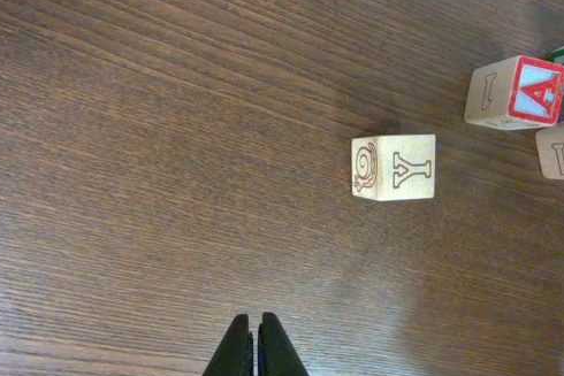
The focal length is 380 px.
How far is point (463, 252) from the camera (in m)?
0.221
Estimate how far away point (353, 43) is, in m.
0.196
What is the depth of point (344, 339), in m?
0.214
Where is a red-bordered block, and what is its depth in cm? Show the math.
Pixel: (540, 78)
Opposite edges: (531, 120), (544, 61)
Span in the image = √((544 − 531)² + (120 − 61)²) = 60 px
Physical span ≈ 2.8 cm
Depth = focal length × physical span ÷ span in the image = 380 × 2.8 ÷ 60 = 17.7 cm
